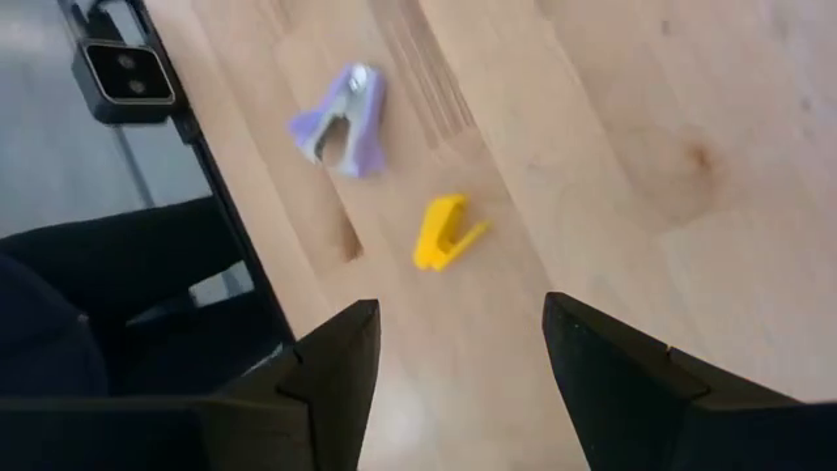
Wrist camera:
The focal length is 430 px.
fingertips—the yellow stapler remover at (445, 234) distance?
95 millimeters
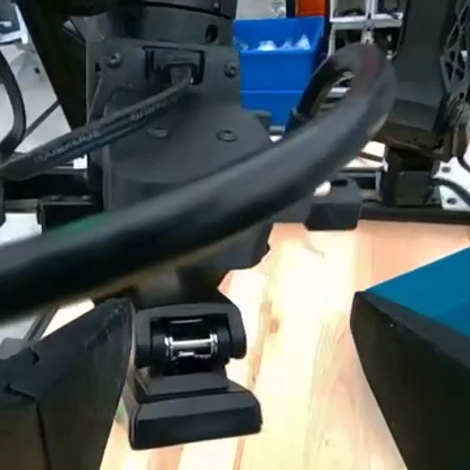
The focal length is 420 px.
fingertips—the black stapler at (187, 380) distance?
26 millimeters
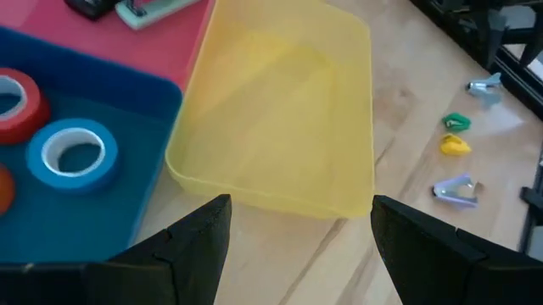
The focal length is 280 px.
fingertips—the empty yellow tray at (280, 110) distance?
239 millimeters
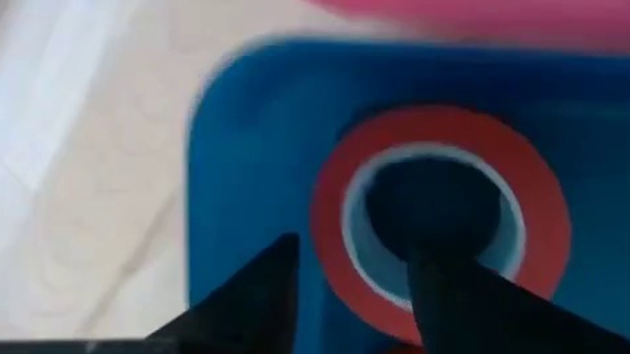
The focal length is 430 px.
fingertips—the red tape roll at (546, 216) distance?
46 millimeters
